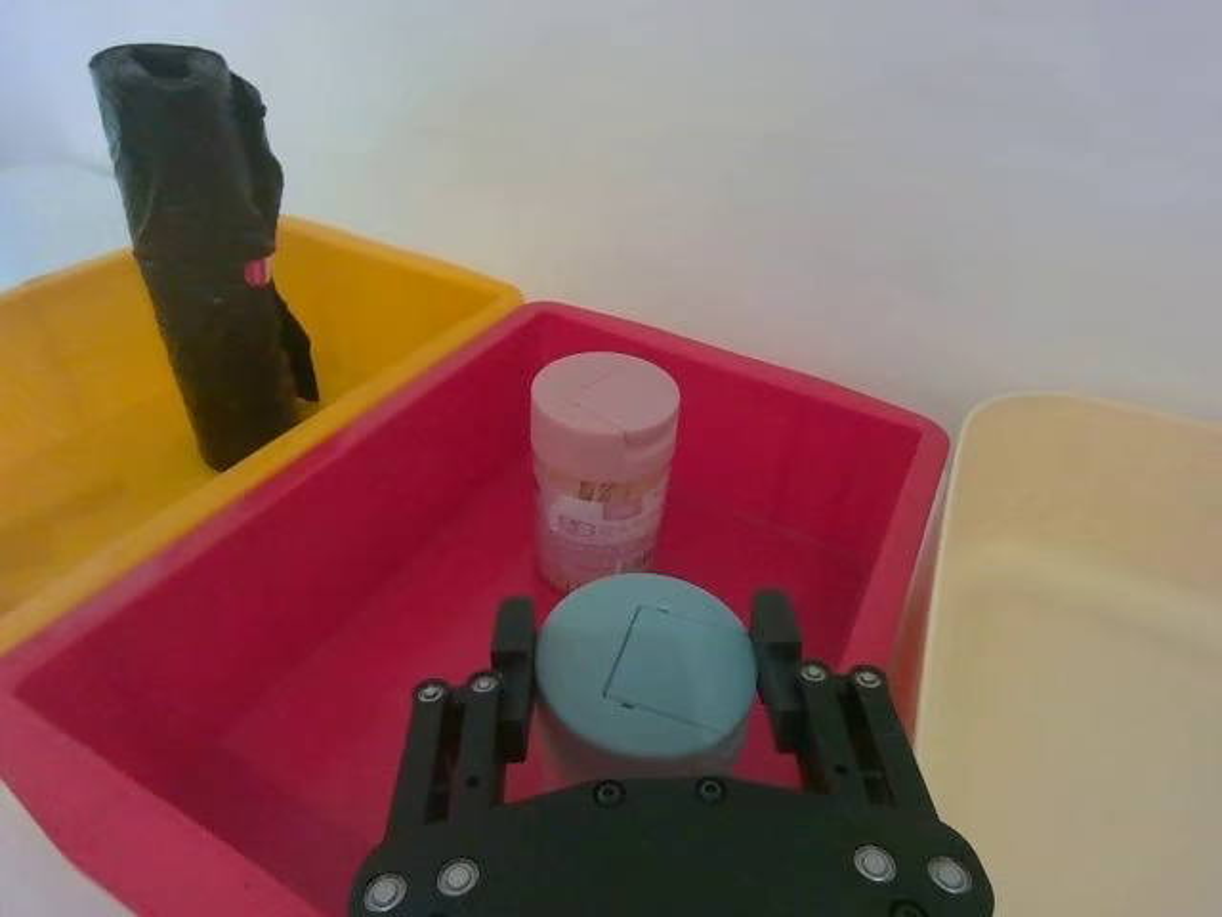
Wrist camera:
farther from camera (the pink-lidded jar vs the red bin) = red bin
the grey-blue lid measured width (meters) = 0.048
